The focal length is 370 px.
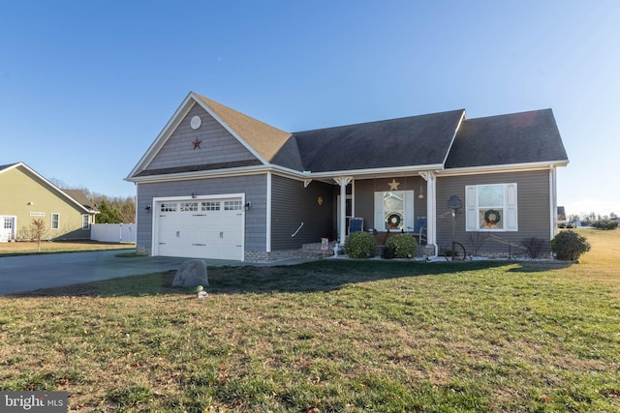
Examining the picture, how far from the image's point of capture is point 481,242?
43.0 ft

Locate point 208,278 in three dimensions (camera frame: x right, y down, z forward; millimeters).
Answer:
(-2457, 1740, 9062)

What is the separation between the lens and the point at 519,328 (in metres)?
4.69

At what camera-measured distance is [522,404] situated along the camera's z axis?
281 cm

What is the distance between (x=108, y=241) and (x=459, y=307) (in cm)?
3136

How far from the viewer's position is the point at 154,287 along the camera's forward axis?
7.79 meters

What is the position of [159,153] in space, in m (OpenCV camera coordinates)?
(-6.36, -2.25, 15.77)

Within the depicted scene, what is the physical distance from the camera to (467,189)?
44.2 feet

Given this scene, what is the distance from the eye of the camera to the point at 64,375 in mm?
3389

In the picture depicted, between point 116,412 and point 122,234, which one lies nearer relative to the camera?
point 116,412

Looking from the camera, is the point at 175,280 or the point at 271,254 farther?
the point at 271,254

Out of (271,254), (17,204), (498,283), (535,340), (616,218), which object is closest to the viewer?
(535,340)

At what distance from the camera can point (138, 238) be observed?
15984 millimetres

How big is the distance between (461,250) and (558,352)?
9791mm

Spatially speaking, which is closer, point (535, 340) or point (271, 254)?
point (535, 340)

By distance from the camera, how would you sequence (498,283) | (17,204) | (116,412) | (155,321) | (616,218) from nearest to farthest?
1. (116,412)
2. (155,321)
3. (498,283)
4. (17,204)
5. (616,218)

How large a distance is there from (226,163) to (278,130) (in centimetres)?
489

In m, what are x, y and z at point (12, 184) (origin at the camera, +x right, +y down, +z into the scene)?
(-22.46, -1.68, 28.16)

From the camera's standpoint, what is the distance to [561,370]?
340 centimetres

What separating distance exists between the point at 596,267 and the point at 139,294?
1157 centimetres

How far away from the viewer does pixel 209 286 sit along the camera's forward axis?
309 inches

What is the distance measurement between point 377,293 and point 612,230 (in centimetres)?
3834

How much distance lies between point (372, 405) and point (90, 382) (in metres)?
2.44
